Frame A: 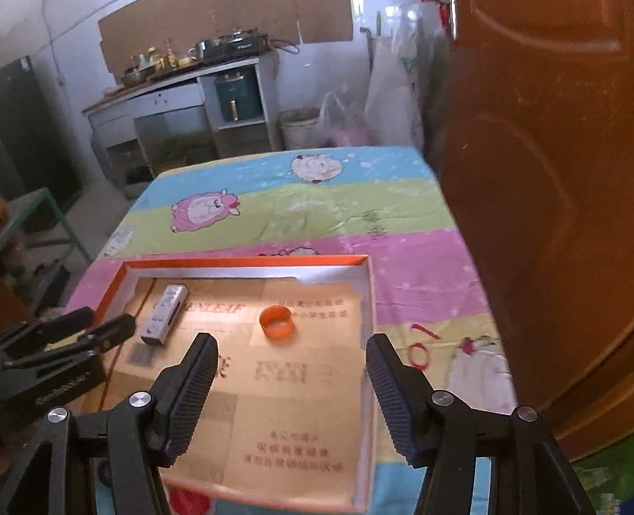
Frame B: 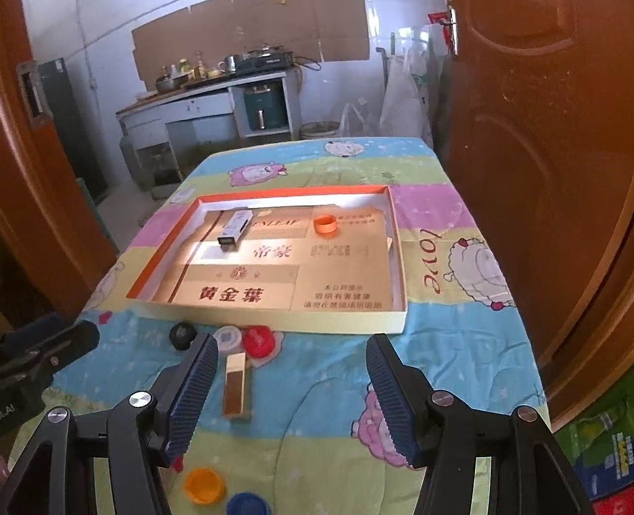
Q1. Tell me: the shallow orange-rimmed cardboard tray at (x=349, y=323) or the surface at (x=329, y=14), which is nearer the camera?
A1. The shallow orange-rimmed cardboard tray at (x=349, y=323).

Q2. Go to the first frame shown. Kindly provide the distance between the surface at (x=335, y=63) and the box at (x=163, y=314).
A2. Roughly 188.8 cm.

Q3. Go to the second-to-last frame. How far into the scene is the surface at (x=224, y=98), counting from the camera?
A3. Roughly 148.6 cm.

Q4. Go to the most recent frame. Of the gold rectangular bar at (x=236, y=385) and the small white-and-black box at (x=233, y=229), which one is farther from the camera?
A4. The small white-and-black box.

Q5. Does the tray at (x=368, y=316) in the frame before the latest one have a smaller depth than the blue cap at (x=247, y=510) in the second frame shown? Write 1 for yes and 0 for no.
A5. 0

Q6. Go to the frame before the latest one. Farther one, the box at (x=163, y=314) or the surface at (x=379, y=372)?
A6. The box at (x=163, y=314).

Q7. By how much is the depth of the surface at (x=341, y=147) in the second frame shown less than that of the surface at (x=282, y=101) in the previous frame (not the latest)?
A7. 115.0 cm.

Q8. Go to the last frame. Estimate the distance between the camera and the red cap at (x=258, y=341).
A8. Roughly 26.7 cm.

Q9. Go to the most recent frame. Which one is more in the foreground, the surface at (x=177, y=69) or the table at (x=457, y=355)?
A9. The table at (x=457, y=355).

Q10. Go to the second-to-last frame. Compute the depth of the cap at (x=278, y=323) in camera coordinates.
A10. Roughly 27.9 cm.

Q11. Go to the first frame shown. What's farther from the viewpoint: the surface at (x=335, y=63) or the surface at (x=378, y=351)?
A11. The surface at (x=335, y=63).

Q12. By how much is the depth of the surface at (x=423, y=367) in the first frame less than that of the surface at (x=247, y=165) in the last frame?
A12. 38.7 cm.

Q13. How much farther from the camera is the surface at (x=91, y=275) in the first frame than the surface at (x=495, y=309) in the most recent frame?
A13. 9.0 cm.

